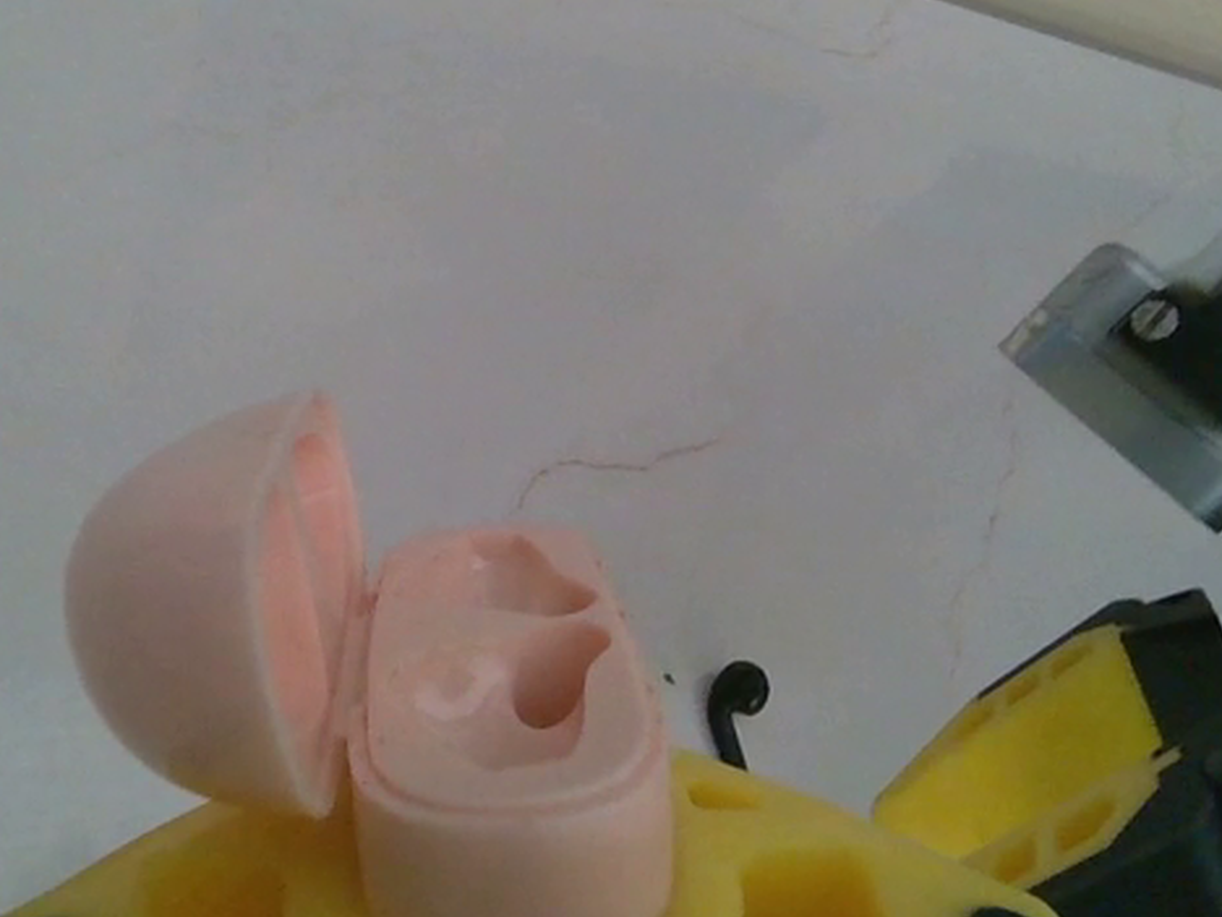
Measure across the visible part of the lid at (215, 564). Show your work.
Physical size ~ 2.6 cm
Edges: (215, 421), (215, 798)
Size in pixels = 798 - 421 = 377 px
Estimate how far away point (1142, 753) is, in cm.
18.2
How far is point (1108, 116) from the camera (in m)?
0.581
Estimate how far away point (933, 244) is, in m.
0.449
